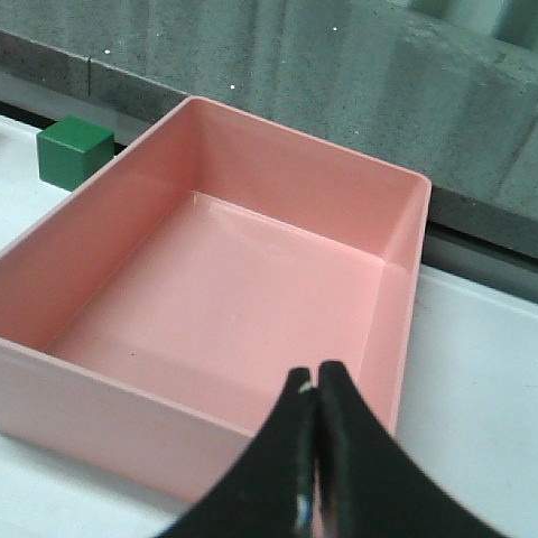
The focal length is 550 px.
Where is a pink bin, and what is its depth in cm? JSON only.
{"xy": [242, 249], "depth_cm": 51.9}
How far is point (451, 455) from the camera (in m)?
0.410
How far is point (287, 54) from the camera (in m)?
0.683
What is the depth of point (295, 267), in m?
0.518
